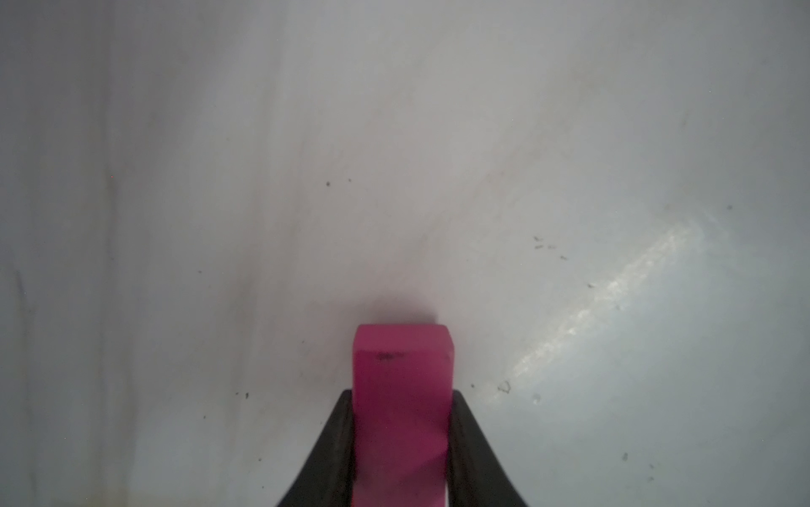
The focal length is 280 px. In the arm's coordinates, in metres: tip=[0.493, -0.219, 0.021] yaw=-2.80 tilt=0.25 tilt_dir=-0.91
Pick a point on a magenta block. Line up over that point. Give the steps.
Magenta block: at (401, 360)
Going straight down, the gripper lands at: (401, 407)
Gap right in the image ≈ 0.001 m
Gap up in the image ≈ 0.025 m
Image right, in the arm's axes = (cos(yaw), sin(yaw)) = (cos(-2.80), sin(-2.80)) = (-0.942, -0.335)
Image up, in the arm's axes = (-sin(yaw), cos(yaw)) = (0.335, -0.942)
Move = gap right × image right + gap up × image up = 0.001 × (-0.942, -0.335) + 0.025 × (0.335, -0.942) = (0.007, -0.024) m
New position = tip + move = (0.493, -0.219) + (0.007, -0.024) = (0.500, -0.243) m
Distance to move = √(0.007² + (-0.024)²) = 0.025 m
Lined up before moving (within 0.02 m)? 0.025 ≥ 0.02, so no
